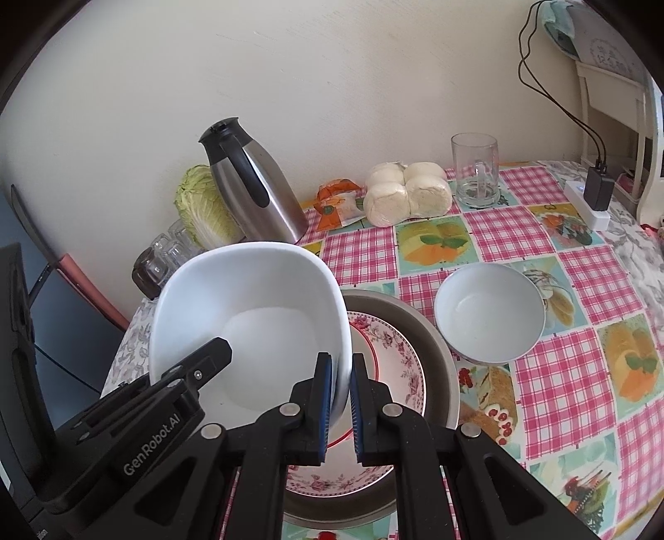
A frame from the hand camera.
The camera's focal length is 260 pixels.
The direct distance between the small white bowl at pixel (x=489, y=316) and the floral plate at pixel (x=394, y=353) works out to 110 millimeters.
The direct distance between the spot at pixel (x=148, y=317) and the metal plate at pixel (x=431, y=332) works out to 673 millimeters.
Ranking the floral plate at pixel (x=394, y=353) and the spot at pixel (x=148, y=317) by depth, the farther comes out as the spot at pixel (x=148, y=317).
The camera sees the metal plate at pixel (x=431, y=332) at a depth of 205 millimeters.
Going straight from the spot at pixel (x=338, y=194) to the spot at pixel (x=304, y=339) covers 376 millimeters.
